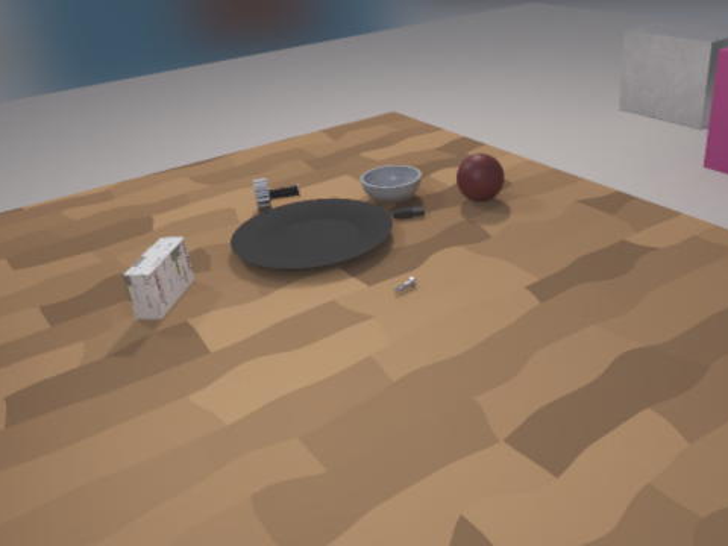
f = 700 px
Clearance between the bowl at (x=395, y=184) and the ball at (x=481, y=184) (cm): 5.1
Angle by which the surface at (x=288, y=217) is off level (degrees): 16
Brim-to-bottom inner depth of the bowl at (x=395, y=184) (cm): 3.1
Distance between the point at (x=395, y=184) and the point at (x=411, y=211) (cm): 10.8
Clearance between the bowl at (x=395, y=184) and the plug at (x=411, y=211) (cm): 2.3
